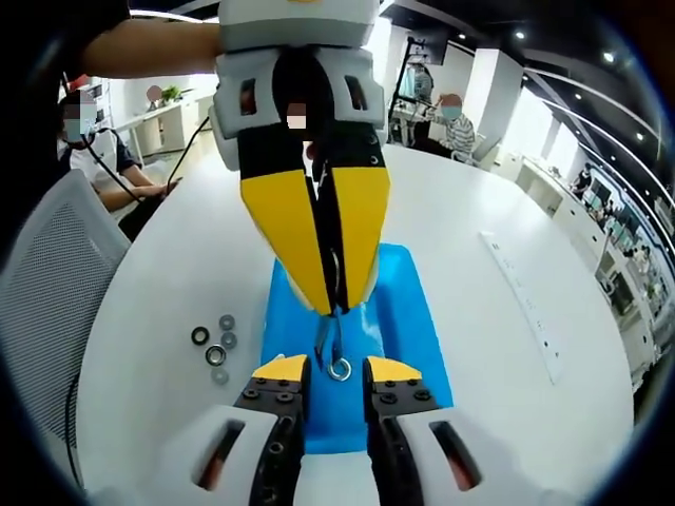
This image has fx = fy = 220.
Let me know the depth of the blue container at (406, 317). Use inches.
about 7.3 in

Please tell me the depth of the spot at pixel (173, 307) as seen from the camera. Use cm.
about 17.7 cm

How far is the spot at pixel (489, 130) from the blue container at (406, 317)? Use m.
about 4.325 m

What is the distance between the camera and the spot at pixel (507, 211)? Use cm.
about 47.3 cm

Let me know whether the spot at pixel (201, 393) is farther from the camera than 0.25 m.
no

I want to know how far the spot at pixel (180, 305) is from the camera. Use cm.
about 18.1 cm

